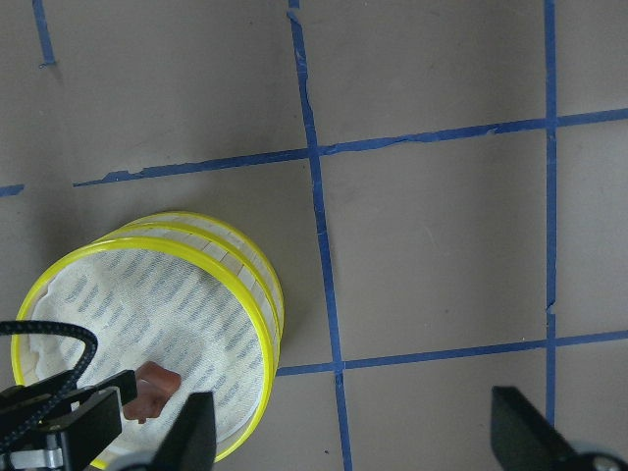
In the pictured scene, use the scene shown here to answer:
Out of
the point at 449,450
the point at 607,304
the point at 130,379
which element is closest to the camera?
the point at 130,379

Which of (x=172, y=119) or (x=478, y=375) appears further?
(x=478, y=375)

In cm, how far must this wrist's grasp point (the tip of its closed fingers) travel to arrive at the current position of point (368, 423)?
40.7

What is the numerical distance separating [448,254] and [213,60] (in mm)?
309

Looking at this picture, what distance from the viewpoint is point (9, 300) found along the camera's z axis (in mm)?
501

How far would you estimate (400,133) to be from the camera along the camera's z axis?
1.494 ft

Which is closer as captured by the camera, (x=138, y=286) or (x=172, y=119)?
(x=138, y=286)

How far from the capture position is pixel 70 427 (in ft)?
0.786

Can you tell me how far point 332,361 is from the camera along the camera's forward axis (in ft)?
1.686

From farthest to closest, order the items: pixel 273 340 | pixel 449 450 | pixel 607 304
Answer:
pixel 449 450 → pixel 607 304 → pixel 273 340

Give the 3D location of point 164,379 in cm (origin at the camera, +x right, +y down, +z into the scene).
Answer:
(-13.8, 13.1, 41.5)

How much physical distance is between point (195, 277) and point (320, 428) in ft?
0.839

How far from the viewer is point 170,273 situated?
1.315 ft

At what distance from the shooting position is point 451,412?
527 millimetres

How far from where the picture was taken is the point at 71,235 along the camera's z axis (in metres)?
0.483

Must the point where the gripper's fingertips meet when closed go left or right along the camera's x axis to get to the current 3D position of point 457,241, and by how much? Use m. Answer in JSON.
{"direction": "right", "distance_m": 0.137}

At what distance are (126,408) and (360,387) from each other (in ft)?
0.819

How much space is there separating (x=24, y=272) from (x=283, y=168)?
30.4 cm

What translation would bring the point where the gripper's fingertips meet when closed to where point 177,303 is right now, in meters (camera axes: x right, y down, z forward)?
(-0.136, 0.003, 0.247)

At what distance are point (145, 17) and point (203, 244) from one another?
230 mm

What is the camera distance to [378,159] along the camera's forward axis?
18.16 inches

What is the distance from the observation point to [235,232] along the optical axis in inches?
18.32

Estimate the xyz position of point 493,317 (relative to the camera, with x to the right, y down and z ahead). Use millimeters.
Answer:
(194, 90, 499)

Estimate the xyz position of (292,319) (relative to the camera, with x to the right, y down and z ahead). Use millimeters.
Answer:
(-26, 92, 503)

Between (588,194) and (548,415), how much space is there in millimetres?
257

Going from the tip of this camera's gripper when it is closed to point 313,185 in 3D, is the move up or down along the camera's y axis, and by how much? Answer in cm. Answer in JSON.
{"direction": "up", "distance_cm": 10.9}

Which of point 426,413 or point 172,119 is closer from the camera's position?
point 172,119
